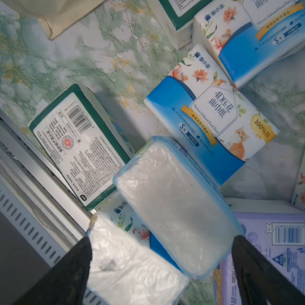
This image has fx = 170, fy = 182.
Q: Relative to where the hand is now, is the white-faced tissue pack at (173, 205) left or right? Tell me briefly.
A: Right for the white-faced tissue pack at (173, 205).
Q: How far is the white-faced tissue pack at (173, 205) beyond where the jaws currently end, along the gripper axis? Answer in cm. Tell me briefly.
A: 3.9 centimetres.
